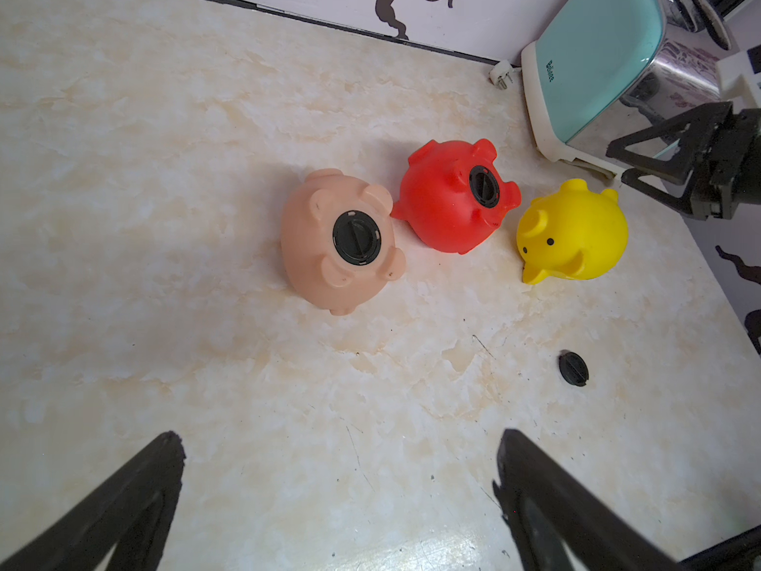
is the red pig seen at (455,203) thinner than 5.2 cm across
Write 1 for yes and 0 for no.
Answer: 0
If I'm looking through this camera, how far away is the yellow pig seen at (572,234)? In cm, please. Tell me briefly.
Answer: Estimated at 36.2 cm.
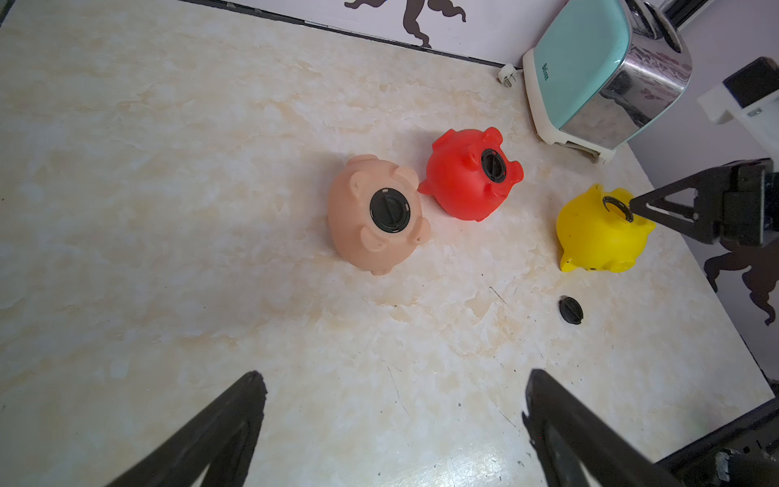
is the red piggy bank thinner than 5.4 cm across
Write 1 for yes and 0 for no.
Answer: 0
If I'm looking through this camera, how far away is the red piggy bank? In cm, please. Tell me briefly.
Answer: Estimated at 32.9 cm.
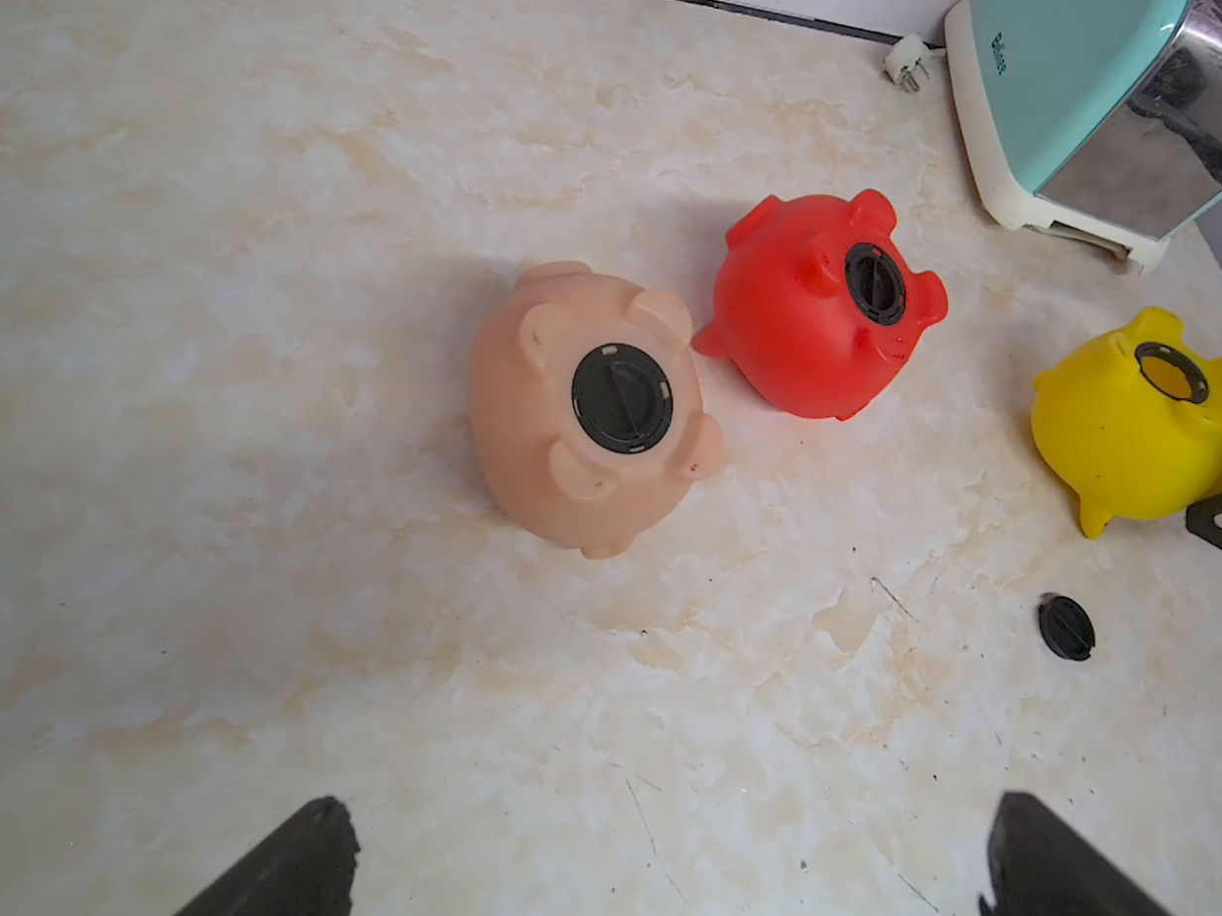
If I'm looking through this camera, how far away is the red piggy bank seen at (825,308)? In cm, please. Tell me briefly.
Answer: Estimated at 32.8 cm.
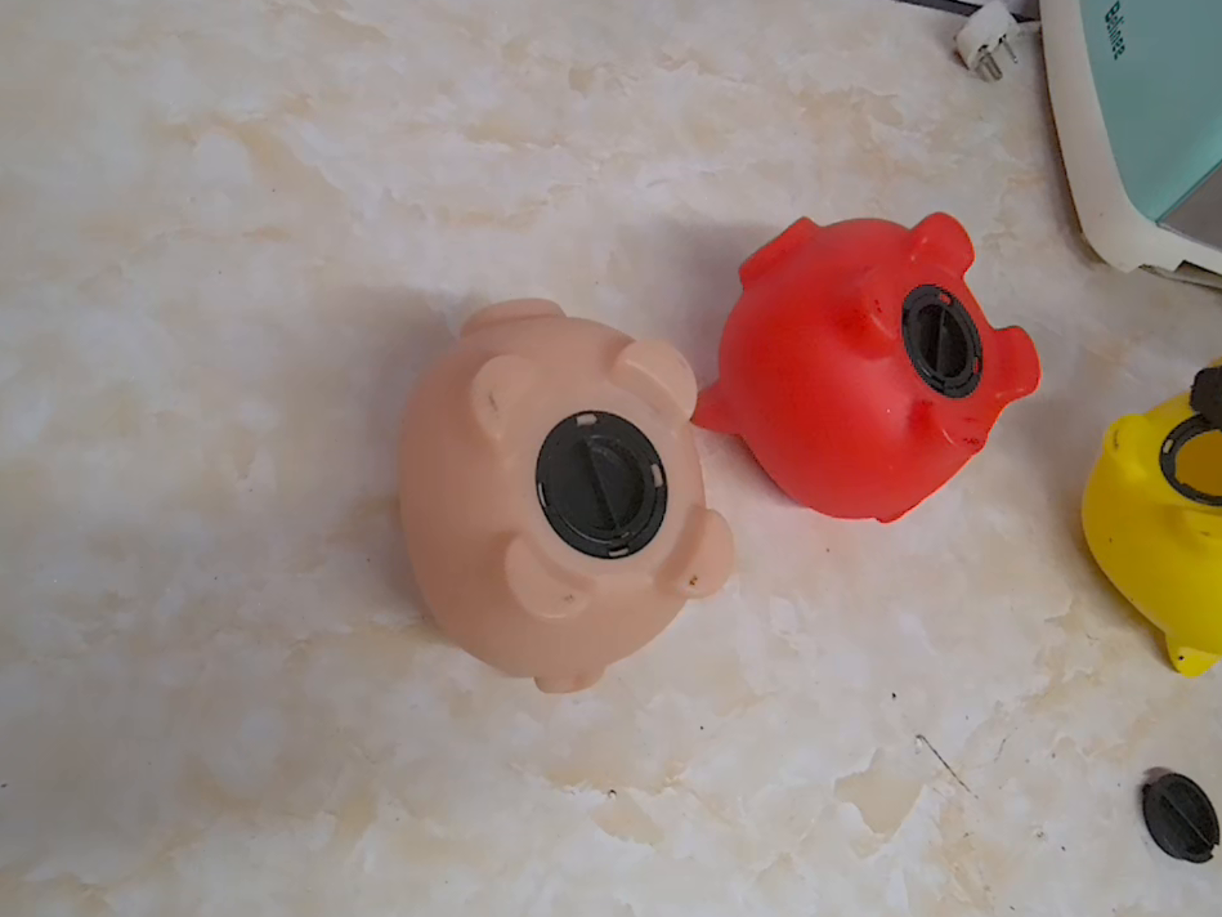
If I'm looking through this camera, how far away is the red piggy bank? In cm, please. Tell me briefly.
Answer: Estimated at 31.9 cm.
